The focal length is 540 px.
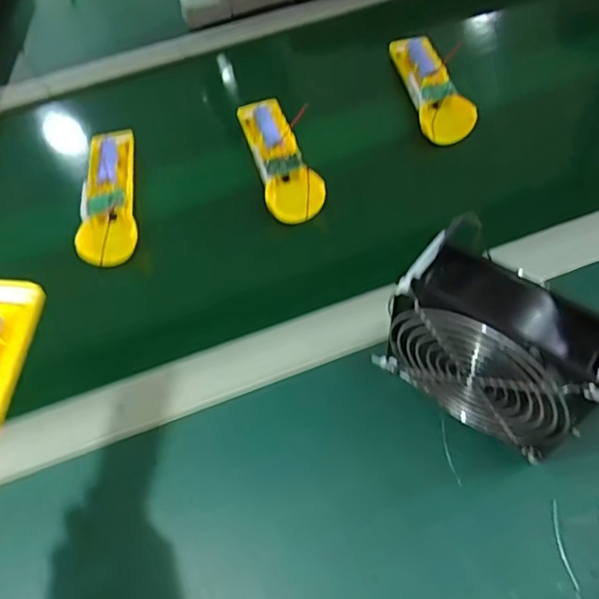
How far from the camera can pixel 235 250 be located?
40.70 inches

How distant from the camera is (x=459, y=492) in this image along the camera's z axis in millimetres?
353

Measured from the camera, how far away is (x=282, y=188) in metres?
0.51

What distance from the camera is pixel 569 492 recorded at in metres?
0.35

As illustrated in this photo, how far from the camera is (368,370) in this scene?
0.40m

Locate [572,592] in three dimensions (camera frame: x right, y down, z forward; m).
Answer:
(0.160, 0.171, 0.319)

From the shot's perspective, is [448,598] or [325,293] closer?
[448,598]

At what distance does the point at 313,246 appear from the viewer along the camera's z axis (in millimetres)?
1011

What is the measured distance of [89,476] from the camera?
0.37 metres

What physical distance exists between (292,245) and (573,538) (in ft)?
2.46

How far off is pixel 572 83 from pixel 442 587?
1.48 metres

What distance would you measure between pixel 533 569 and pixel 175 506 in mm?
228

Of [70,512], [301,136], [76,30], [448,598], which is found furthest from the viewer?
[301,136]

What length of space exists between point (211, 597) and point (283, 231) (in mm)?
753

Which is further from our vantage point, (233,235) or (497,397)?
(233,235)

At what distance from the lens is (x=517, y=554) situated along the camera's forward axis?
33.5 centimetres

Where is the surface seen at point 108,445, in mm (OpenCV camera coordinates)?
(-136, 103, 385)

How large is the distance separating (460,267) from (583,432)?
0.503ft

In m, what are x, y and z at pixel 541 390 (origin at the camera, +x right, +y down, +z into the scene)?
(0.130, 0.049, 0.291)

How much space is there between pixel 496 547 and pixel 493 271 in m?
0.17

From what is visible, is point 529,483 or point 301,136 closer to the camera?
point 529,483

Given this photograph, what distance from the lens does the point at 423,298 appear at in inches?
12.35

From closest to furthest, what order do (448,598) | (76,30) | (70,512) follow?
1. (448,598)
2. (70,512)
3. (76,30)
